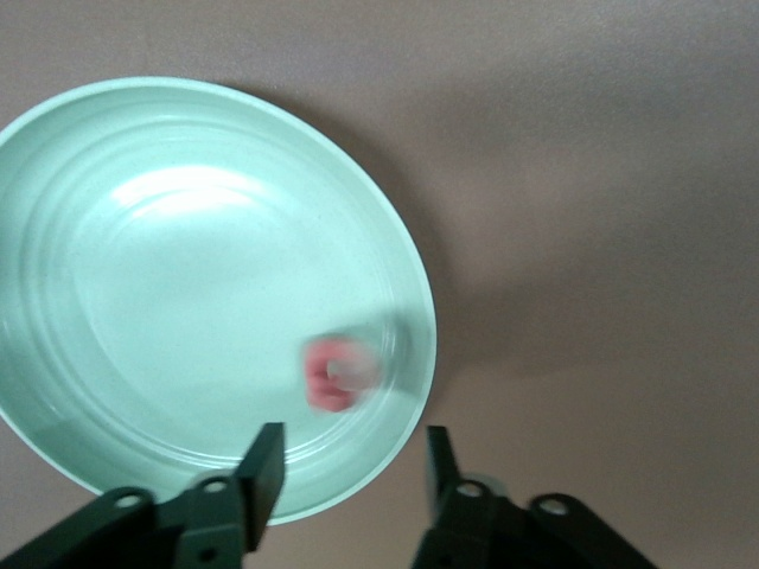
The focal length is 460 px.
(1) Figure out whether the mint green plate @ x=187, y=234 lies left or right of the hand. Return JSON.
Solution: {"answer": "left"}
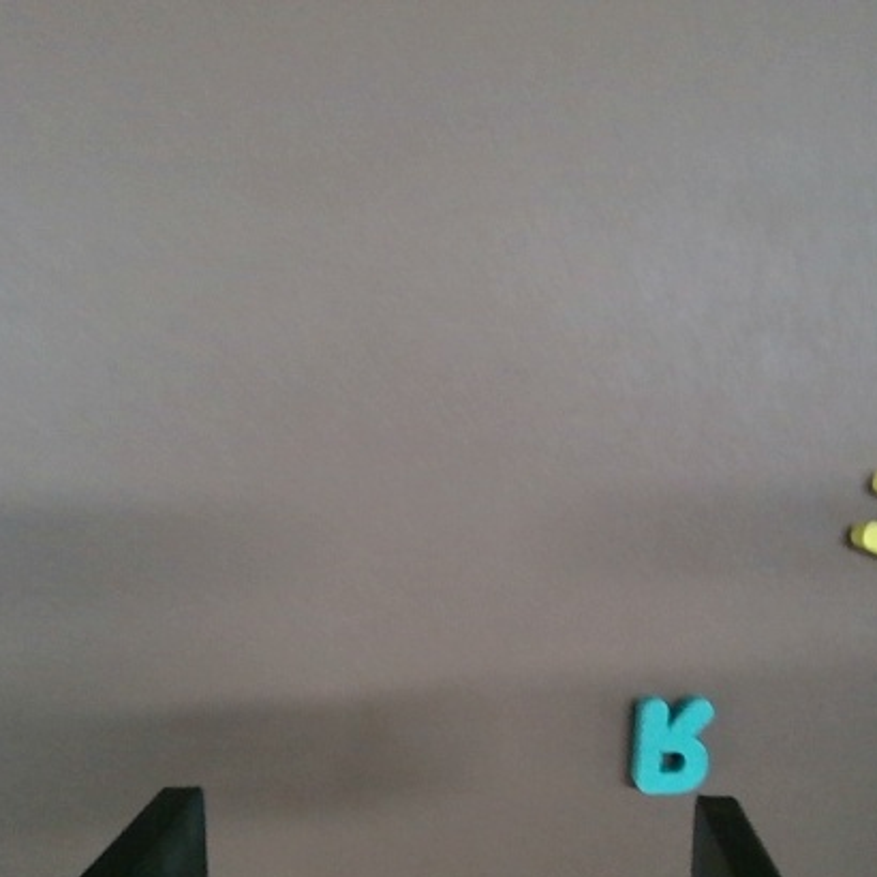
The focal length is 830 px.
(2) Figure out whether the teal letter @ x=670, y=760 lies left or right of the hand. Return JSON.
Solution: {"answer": "right"}
